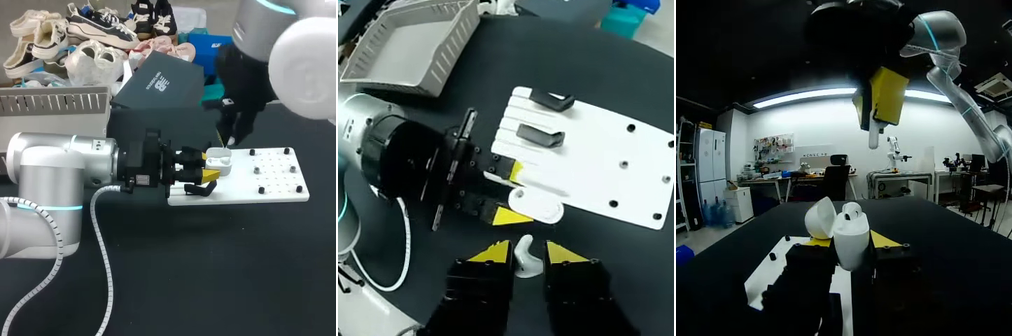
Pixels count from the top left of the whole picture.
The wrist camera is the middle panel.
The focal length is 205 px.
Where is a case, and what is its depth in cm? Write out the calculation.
Position in the image: (541, 207)
Opposite edges: (509, 196), (562, 212)
Span in the image = √((562 − 509)² + (212 − 196)²) = 55 px
True span ≈ 4.9 cm
Distance from the camera = focal length × true span / span in the image = 205 × 4.9 / 55 = 18.3 cm
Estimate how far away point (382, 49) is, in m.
0.415
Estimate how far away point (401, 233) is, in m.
0.325
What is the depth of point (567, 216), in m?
0.294
